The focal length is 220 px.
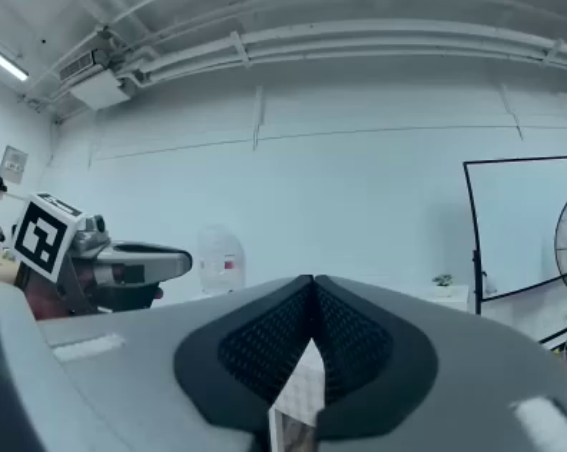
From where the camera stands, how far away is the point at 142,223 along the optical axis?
2098 mm

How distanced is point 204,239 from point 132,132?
6.388ft

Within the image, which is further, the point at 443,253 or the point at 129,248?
the point at 443,253

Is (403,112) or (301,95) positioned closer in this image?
(403,112)

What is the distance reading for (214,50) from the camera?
1390 mm

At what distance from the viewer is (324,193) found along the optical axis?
161.2 centimetres

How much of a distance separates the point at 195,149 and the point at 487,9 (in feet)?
11.745

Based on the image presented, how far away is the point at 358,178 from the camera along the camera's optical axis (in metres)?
1.543

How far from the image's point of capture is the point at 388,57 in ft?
5.034

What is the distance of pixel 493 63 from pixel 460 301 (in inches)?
100.46

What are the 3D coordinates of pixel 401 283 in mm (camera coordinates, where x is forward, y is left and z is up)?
(1396, -801, -438)

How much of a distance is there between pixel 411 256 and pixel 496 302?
72.2 centimetres

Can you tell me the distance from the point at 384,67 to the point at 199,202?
2160 millimetres

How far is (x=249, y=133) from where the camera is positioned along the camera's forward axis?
72.60 inches

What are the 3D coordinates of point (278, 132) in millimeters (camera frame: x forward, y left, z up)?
(1767, 60, 808)

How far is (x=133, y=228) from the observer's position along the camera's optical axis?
6.984 feet

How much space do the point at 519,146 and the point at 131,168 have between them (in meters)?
3.965

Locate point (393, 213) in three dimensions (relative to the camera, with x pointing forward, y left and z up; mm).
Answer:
(1450, -788, 64)

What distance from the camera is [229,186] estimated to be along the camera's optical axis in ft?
6.049

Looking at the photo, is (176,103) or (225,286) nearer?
(225,286)

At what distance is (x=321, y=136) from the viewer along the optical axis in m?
1.656
